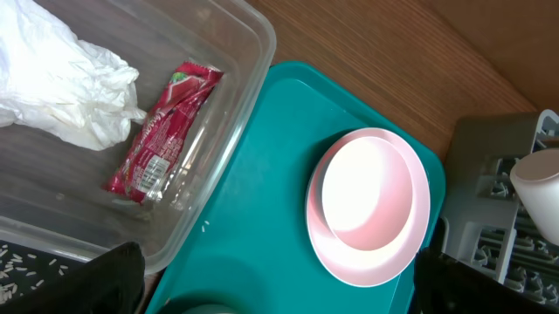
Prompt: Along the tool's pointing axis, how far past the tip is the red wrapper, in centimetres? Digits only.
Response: 15.1

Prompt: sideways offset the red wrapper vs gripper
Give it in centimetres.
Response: left by 10.7

